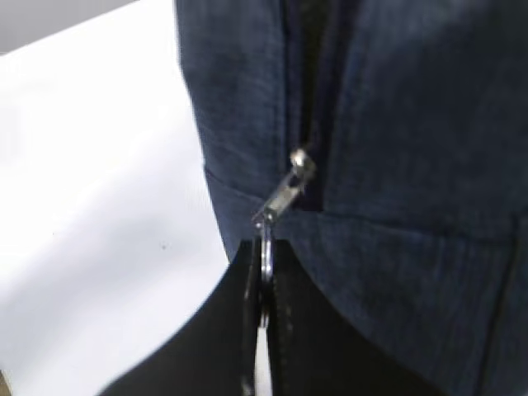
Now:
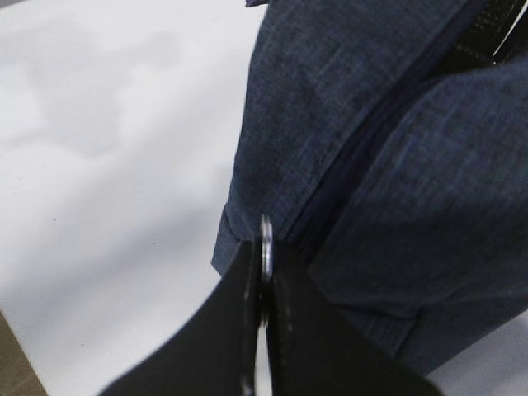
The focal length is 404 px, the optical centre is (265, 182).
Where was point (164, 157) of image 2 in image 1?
[171, 158]
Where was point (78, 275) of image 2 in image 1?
[70, 292]
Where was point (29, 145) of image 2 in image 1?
[29, 165]
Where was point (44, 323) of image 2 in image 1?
[27, 351]
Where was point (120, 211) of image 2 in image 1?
[121, 218]
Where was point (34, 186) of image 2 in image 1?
[30, 203]
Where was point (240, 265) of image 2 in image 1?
on the gripper
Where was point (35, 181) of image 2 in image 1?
[32, 199]
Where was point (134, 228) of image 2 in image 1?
[136, 234]
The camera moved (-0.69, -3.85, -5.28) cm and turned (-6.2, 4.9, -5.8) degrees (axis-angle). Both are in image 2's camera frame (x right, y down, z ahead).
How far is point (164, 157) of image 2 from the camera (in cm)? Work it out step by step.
Same point in image 1: (171, 158)
Lens distortion: small
Without the rotation = (171, 158) rotated by (6.2, -4.9, 5.8) degrees = (137, 101)
Disparity in y = 101 - 157 = -56 px
Pixels from centre = 101 - 182 = -81 px
Depth = (focal length · move down - pixels from centre · move ahead) / disparity = (404 · (-3.85) - (-81) · (-5.28)) / (-56) = (-1555.4 - 427.68) / (-56) = -1983.08 / (-56) = 35.4 cm
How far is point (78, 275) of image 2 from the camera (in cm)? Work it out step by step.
Same point in image 1: (70, 292)
Lens distortion: small
Without the rotation = (70, 292) rotated by (6.2, -4.9, 5.8) degrees = (22, 228)
Disparity in x = 22 - 78 = -56 px
Pixels from centre = 22 - 265 = -243 px
Depth = (focal length · move right - pixels from centre · move ahead) / disparity = (404 · (-0.69) - (-243) · (-5.28)) / (-56) = (-278.76 - 1283.04) / (-56) = -1561.8 / (-56) = 27.9 cm
